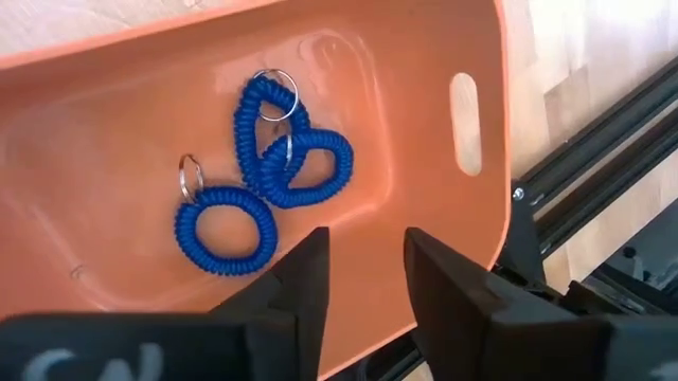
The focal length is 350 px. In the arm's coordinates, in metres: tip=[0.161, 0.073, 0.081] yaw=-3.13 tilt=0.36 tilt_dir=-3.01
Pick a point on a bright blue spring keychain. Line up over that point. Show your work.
Bright blue spring keychain: at (269, 170)
Going straight down, the gripper lands at: (300, 176)
Error right in the picture ≈ -0.018 m
Error up in the picture ≈ 0.007 m
Picture right, in the arm's axes = (cos(yaw), sin(yaw)) = (cos(-3.13), sin(-3.13)) = (-1.000, -0.012)
Picture up, in the arm's axes = (-sin(yaw), cos(yaw)) = (0.012, -1.000)
Move = error right · picture right + error up · picture up = -0.018 · (-1.000, -0.012) + 0.007 · (0.012, -1.000) = (0.018, -0.007) m
New position = tip + move = (0.161, 0.073) + (0.018, -0.007) = (0.179, 0.066) m
Length of the move = √(0.018² + (-0.007)²) = 0.019 m
Already lined up (within 0.02 m)? 0.019 < 0.02, so yes
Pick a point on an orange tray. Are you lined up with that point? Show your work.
Orange tray: at (119, 100)
Going straight down, the gripper lands at: (300, 176)
Error right in the picture ≈ -0.080 m
Error up in the picture ≈ 0.043 m
Picture right, in the arm's axes = (cos(yaw), sin(yaw)) = (cos(-3.13), sin(-3.13)) = (-1.000, -0.012)
Picture up, in the arm's axes = (-sin(yaw), cos(yaw)) = (0.012, -1.000)
Move = error right · picture right + error up · picture up = -0.080 · (-1.000, -0.012) + 0.043 · (0.012, -1.000) = (0.081, -0.042) m
New position = tip + move = (0.161, 0.073) + (0.081, -0.042) = (0.242, 0.031) m
Length of the move = √(0.081² + (-0.042)²) = 0.091 m
Lined up (within 0.02 m)? 0.091 ≥ 0.02, so no
